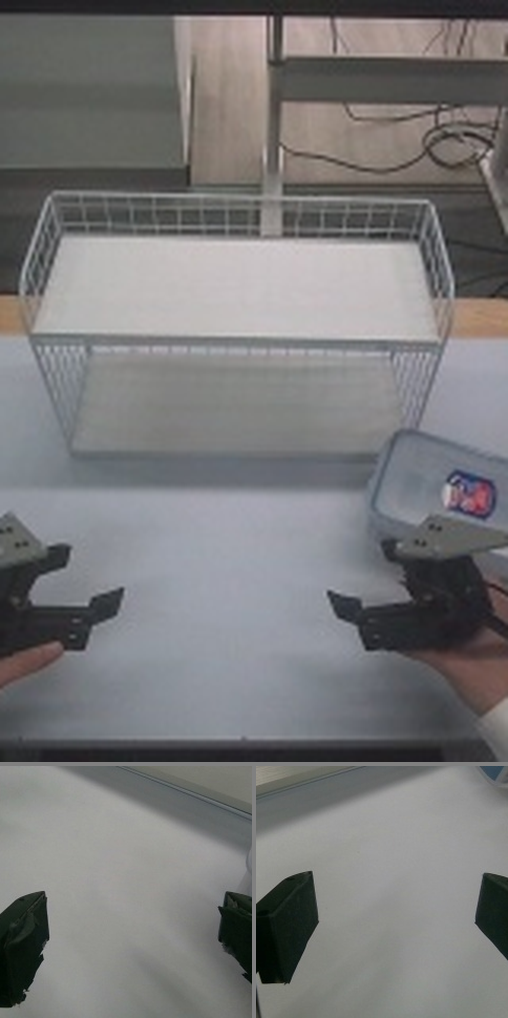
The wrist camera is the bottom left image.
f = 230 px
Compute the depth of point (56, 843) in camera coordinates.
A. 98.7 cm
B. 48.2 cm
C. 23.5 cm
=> C
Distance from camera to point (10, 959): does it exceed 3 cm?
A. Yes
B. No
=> A
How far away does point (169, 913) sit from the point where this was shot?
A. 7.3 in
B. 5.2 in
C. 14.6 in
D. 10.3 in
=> A
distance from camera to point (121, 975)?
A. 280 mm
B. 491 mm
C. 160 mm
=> C
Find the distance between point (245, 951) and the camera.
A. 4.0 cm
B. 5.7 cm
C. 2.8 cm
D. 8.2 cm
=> D
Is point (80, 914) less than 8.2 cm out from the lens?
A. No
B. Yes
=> A
